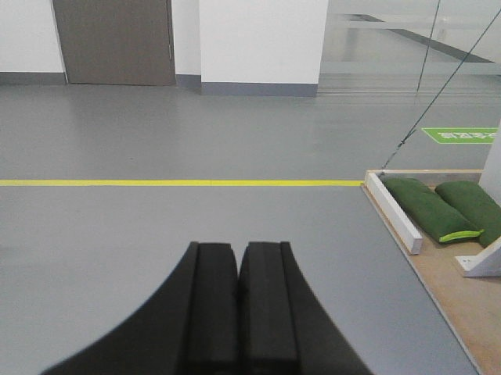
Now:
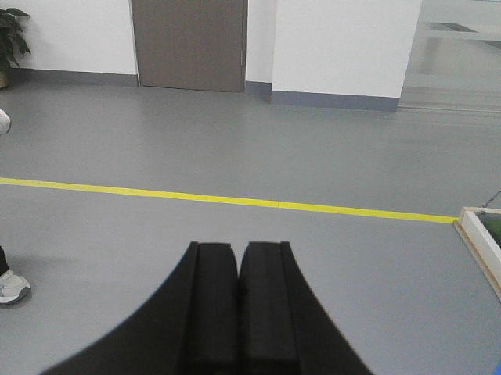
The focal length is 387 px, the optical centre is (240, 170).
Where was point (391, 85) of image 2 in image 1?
[309, 73]
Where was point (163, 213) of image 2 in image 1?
[100, 199]
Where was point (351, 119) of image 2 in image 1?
[276, 105]
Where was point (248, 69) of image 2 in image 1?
[177, 63]
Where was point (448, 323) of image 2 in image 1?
[354, 262]
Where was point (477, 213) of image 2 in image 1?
[378, 174]
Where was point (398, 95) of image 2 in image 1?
[316, 82]
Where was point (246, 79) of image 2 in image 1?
[177, 72]
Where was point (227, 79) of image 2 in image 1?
[157, 73]
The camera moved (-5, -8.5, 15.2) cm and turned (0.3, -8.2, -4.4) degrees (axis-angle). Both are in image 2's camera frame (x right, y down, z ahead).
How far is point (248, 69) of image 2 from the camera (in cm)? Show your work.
Same point in image 1: (177, 63)
Lens distortion: small
With the camera's turn undone = (177, 63) rotated by (-0.3, 8.2, 4.4) degrees = (241, 64)
Shift in x = 241 - 248 = -7 px, too small to triangulate
Estimated depth ≈ 313.2 cm
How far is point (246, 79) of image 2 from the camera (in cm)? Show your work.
Same point in image 1: (177, 72)
Lens distortion: small
With the camera's turn undone = (177, 72) rotated by (-0.3, 8.2, 4.4) degrees = (240, 73)
Shift in x = 240 - 246 = -6 px, too small to triangulate
Estimated depth ≈ 317.0 cm
